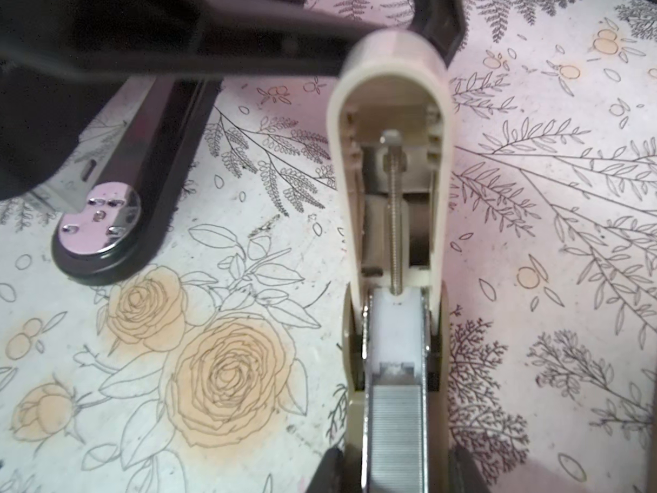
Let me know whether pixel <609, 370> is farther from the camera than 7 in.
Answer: no
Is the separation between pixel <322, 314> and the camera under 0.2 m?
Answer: yes
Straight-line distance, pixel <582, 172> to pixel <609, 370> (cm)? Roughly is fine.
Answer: 7 cm
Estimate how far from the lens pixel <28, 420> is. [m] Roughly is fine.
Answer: 0.13 m
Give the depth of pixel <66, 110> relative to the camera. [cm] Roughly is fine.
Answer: 12 cm
